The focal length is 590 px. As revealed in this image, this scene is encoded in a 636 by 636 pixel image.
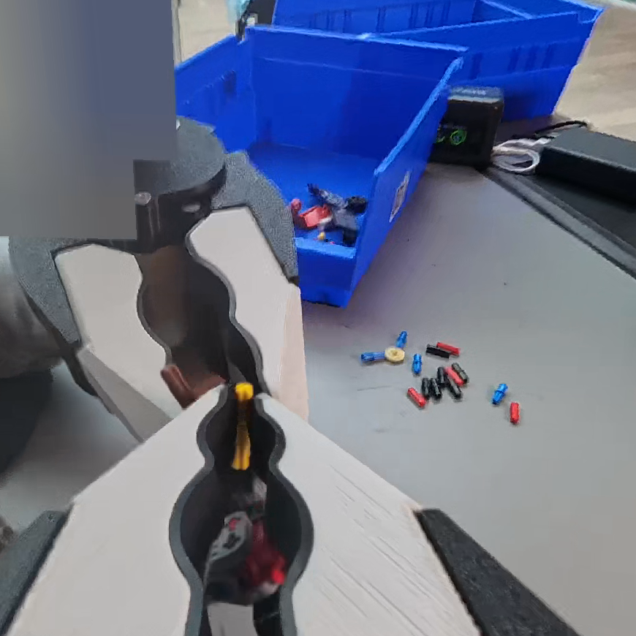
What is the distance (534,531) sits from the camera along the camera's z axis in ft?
0.97

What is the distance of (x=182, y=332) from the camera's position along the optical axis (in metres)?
0.23

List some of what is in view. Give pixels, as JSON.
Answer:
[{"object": "yellow axle", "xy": [243, 432]}]

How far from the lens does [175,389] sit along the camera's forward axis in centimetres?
15.9

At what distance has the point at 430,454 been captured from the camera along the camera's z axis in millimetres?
334

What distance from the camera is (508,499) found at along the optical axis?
0.31m

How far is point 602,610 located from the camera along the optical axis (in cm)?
26.2

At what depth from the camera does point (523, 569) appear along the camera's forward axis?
0.28m
